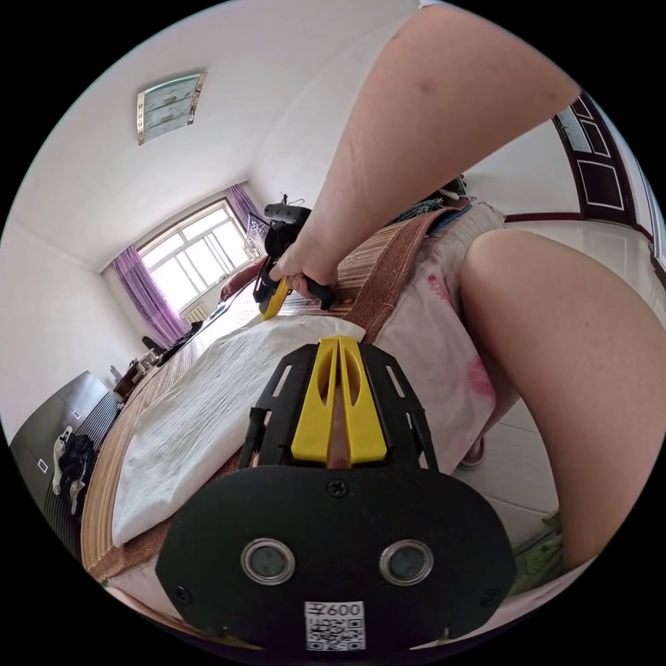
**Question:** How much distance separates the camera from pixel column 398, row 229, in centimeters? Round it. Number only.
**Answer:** 40

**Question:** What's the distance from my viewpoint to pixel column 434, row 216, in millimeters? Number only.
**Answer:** 354

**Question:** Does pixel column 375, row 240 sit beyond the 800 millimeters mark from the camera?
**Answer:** no

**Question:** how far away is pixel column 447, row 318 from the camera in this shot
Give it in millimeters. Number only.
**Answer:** 242

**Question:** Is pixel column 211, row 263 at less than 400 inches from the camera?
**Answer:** yes

